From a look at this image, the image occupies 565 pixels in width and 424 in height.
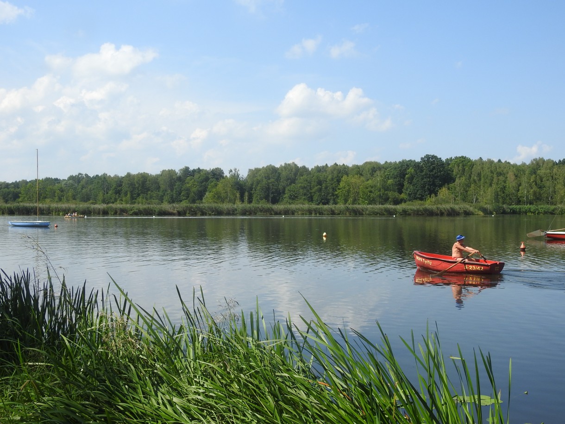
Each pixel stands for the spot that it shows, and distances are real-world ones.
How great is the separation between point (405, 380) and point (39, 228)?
169ft

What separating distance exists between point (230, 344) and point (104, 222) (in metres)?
57.6

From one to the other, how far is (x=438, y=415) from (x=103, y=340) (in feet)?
11.3

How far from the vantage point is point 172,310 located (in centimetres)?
1395

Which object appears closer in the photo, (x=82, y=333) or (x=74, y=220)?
(x=82, y=333)

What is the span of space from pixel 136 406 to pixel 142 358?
120 cm

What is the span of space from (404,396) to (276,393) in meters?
1.01

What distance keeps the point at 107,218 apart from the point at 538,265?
56.6 meters

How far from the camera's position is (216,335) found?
576 centimetres

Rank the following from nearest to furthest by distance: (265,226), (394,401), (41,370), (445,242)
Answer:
(394,401), (41,370), (445,242), (265,226)

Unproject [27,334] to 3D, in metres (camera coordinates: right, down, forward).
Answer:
(-3.09, 1.49, 6.07)

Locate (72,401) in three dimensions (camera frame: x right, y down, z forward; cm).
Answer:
(-177, 159, 422)

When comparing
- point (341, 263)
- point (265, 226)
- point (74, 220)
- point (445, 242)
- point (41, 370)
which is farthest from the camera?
point (74, 220)

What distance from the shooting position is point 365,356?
8.17 meters

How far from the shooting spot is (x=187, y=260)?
2494 cm

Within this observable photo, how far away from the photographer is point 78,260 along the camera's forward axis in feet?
80.6

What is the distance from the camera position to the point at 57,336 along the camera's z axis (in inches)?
253

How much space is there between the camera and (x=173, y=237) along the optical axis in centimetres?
3819

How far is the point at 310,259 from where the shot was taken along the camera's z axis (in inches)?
1029

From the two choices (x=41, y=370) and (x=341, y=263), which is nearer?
(x=41, y=370)

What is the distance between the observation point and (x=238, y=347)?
16.3 feet

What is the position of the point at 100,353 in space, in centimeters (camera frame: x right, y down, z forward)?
(-190, 148, 525)

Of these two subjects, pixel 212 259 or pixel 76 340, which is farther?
pixel 212 259
